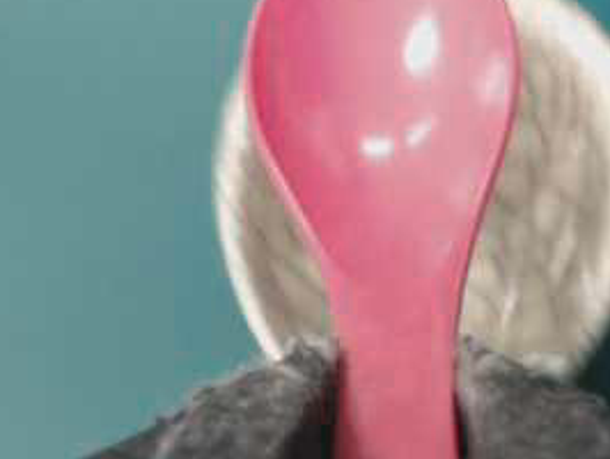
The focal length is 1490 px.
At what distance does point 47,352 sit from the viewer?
9.29 inches

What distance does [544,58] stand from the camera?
225mm

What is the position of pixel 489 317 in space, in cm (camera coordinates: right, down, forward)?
(2.7, 1.3, 22.0)

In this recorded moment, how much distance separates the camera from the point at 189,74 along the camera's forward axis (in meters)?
0.272

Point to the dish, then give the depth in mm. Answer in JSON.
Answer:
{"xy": [581, 223], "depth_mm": 213}

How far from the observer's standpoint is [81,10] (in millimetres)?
287

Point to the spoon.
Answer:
(388, 65)

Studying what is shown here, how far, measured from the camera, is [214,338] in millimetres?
233

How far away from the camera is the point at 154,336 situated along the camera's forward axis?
0.235m

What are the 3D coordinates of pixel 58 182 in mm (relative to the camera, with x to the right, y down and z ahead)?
(-42, -8, 259)

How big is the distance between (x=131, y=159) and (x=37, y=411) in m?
0.052

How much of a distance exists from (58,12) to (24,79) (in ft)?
0.058

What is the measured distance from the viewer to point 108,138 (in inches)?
10.41

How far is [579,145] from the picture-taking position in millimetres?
220

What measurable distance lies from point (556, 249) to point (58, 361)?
7.9 cm
